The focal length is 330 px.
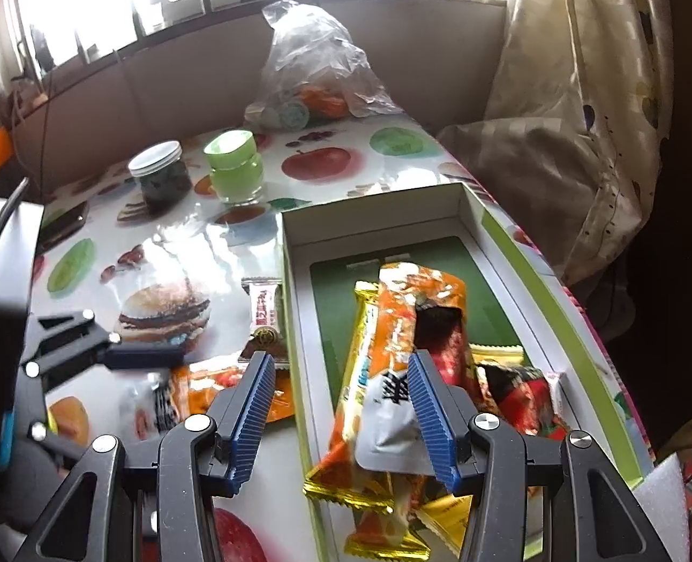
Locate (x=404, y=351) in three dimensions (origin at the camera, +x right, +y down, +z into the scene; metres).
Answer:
(0.027, 0.033, 0.151)

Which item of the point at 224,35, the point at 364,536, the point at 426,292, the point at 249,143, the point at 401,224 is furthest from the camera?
the point at 224,35

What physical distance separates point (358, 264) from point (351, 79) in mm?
283

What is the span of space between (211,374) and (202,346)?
0.03 metres

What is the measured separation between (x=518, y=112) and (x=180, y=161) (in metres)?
0.60

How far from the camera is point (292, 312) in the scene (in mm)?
191

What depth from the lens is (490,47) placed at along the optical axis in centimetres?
50.0

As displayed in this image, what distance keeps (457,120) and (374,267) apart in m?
0.53

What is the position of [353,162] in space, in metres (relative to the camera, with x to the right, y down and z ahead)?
(0.009, -0.135, 0.358)

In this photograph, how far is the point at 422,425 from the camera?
0.10 metres

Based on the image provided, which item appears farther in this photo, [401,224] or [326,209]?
[401,224]

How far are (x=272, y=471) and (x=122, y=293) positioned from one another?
0.21 m

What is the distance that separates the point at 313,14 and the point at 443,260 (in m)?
0.36

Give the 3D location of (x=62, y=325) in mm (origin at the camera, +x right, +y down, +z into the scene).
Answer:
(-170, 28, 142)

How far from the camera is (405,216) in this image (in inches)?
10.13

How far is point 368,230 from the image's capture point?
260 mm

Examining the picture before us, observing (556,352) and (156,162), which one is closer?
(556,352)

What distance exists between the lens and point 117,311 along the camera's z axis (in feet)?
0.78

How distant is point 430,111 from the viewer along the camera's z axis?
586 millimetres

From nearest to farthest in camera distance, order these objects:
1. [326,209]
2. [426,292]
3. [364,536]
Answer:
1. [364,536]
2. [426,292]
3. [326,209]

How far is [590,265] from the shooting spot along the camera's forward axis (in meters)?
0.43

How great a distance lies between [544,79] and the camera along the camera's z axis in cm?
46.3

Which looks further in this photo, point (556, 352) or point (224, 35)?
point (224, 35)
